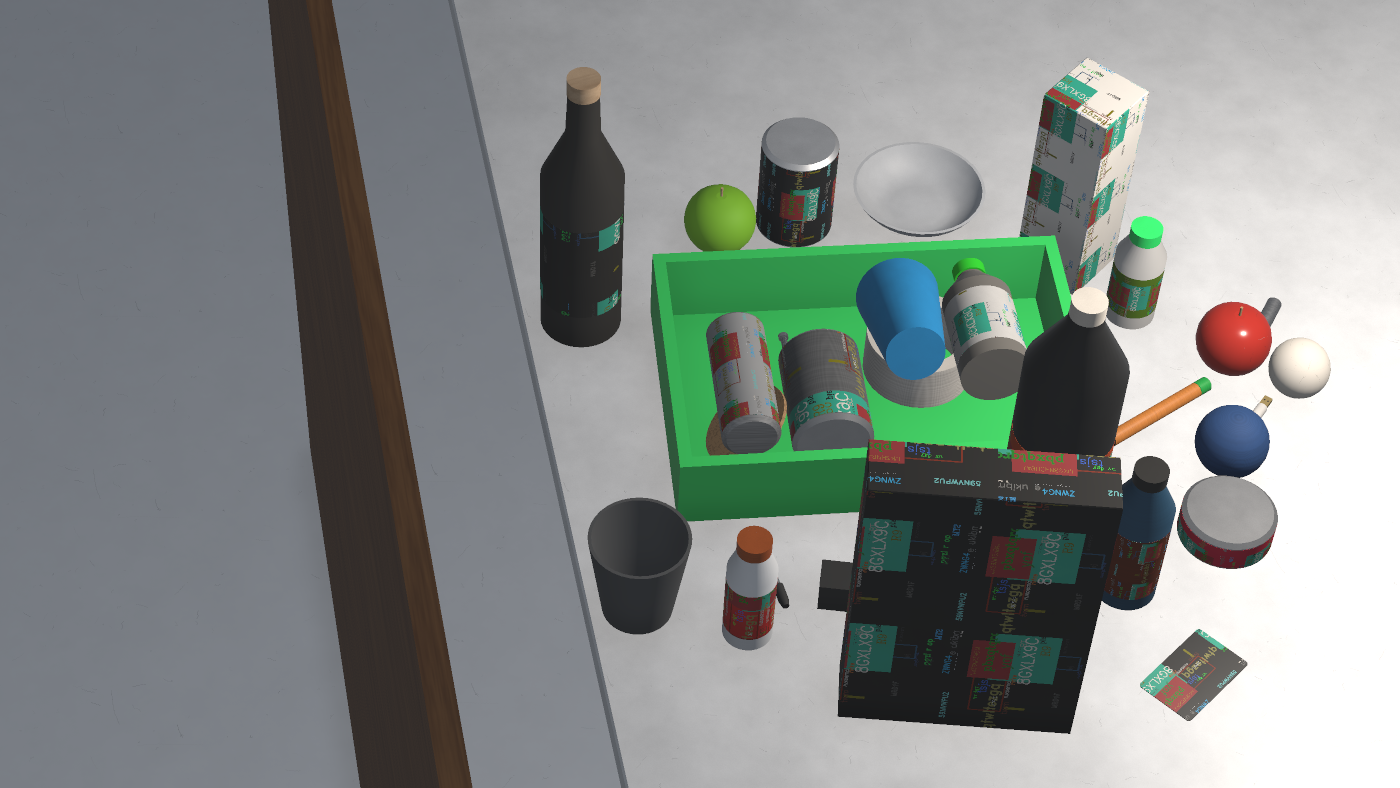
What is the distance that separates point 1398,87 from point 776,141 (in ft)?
2.305

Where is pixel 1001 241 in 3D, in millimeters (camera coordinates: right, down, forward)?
(282, -143, 2673)

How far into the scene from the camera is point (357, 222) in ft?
6.840

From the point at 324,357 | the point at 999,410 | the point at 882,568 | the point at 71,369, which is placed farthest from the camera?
the point at 71,369

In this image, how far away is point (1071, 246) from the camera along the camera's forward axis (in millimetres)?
2694

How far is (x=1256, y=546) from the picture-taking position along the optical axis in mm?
2495

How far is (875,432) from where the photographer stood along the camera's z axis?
260.4cm

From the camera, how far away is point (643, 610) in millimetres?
2409

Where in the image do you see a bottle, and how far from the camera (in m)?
(983, 332), 2.535 m

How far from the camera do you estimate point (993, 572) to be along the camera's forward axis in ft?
7.340

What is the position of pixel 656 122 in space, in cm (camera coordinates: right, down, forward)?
(-4.4, -27.3, 287.3)

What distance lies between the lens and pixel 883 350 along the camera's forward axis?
2.518m

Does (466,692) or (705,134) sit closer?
(705,134)

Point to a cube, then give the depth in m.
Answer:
[834, 585], 2.448 m

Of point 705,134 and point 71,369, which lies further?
point 71,369

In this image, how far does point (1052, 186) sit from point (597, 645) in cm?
62.7

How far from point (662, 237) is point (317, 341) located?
425mm

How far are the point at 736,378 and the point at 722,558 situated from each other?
159mm

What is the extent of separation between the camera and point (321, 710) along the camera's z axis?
3.493 metres
